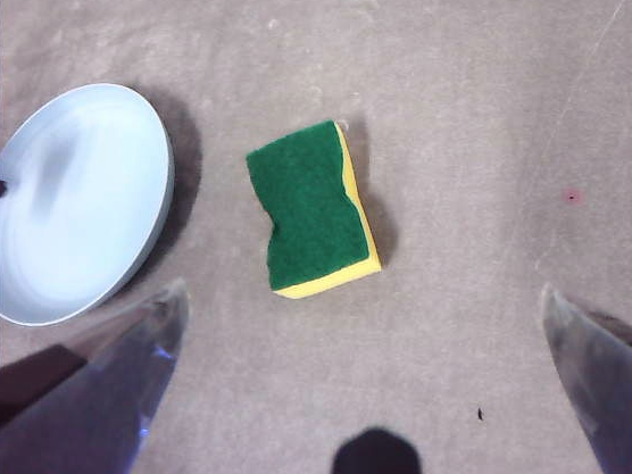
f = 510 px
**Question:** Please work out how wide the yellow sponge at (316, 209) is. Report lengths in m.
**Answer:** 0.059 m

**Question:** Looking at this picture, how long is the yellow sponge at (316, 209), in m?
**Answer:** 0.104 m

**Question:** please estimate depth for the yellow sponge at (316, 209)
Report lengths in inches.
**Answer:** 12.5 in

